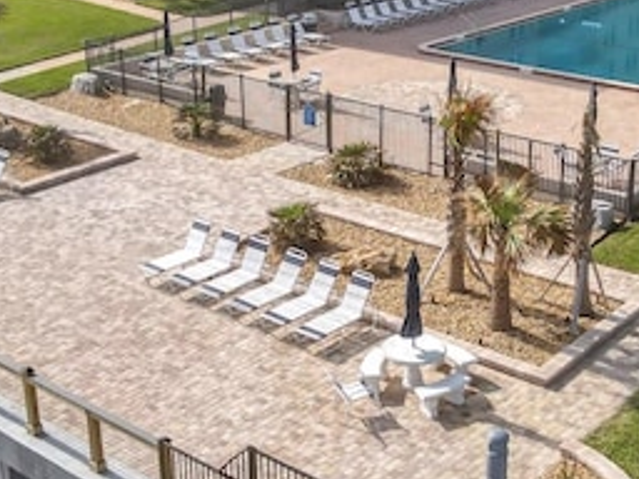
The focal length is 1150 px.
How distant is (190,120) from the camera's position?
95.2 ft

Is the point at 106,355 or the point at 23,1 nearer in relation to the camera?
the point at 106,355

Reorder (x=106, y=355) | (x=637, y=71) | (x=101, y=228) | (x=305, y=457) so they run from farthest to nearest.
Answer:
(x=637, y=71)
(x=101, y=228)
(x=106, y=355)
(x=305, y=457)

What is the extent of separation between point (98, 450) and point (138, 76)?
1957 centimetres

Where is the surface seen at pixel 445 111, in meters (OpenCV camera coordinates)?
(2.10, -2.14, 19.07)

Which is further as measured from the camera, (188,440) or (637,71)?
(637,71)

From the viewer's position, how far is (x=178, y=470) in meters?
14.6

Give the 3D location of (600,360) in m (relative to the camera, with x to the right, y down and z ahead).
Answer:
(4.37, 1.88, 17.93)

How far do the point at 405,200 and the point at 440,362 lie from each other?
8.15m

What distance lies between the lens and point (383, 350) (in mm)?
16978

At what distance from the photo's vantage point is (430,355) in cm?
1668

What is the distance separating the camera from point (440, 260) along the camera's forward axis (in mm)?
19854

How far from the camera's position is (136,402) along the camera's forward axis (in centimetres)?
1689

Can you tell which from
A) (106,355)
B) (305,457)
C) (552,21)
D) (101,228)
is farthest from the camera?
(552,21)

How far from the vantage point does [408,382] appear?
1695 cm

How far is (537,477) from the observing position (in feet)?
49.0

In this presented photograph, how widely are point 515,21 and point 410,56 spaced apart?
21.7 ft

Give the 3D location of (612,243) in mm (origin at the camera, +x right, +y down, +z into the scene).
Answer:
(5651, 69, 22129)

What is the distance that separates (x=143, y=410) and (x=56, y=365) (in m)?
2.13

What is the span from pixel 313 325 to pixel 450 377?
294cm

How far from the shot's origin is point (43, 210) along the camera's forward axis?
24.6m

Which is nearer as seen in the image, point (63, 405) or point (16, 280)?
point (63, 405)

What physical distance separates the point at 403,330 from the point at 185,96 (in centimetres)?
1594
